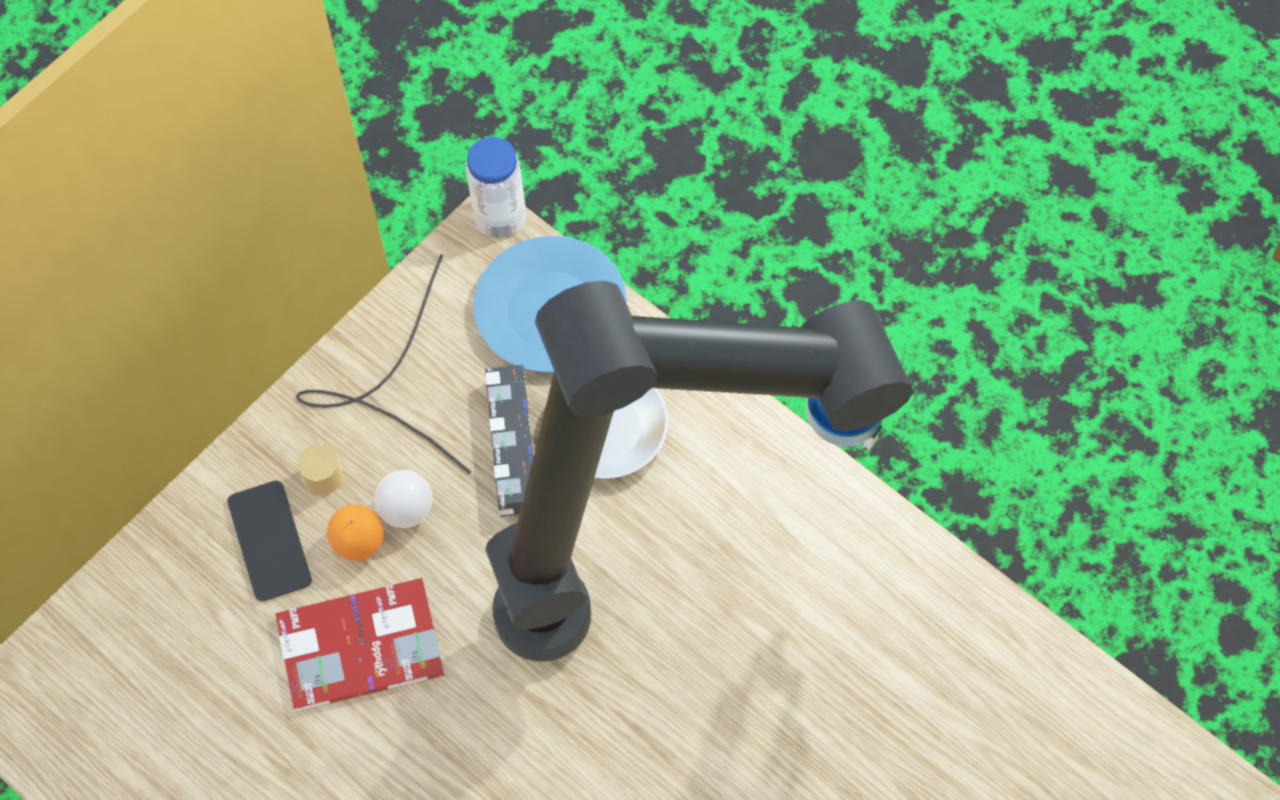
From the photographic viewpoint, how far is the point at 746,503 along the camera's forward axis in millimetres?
2758

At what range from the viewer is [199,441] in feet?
11.308

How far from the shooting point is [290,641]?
2682 mm

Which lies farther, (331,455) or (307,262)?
(307,262)

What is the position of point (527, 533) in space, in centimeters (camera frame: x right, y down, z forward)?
(-11.9, 14.2, 243.7)

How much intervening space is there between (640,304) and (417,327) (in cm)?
28.0

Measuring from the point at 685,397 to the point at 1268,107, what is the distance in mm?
1445

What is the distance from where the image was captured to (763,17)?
387.1 centimetres

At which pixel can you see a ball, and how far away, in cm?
(403, 499), 269.9 cm

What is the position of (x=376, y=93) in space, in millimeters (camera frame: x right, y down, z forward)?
(-438, -510, 3822)

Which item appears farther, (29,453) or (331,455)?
(29,453)

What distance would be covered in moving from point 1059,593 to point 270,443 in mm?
1258

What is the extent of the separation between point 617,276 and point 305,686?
64.2 centimetres

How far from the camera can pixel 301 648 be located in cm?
267.8

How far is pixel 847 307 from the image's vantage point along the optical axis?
7.233 feet

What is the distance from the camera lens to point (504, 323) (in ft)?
9.392

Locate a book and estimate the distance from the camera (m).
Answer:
(359, 644), 2.678 m

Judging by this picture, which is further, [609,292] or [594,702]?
[594,702]

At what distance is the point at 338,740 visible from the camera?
264.2 cm
